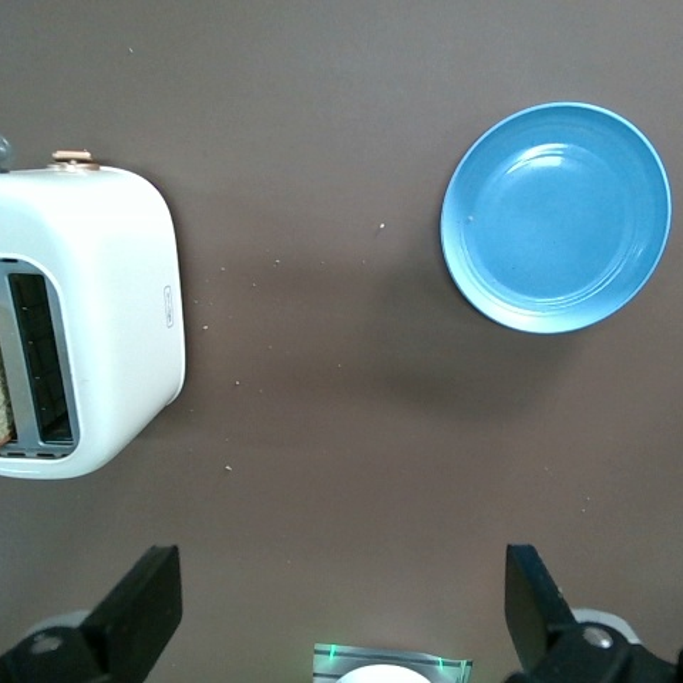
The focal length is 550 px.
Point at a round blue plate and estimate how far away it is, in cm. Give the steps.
Position in the image: (557, 205)
Edge pixels: (441, 217), (669, 217)
Size in pixels = 669 - 441 = 228 px
True size ≈ 19.5 cm
Distance from the camera = focal length * true size / size in pixels = 550 * 19.5 / 228 = 47.0 cm
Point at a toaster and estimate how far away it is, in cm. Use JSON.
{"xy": [67, 242], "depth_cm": 35.8}
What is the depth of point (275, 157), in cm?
48.9
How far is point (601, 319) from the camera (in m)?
0.50
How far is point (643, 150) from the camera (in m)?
0.46
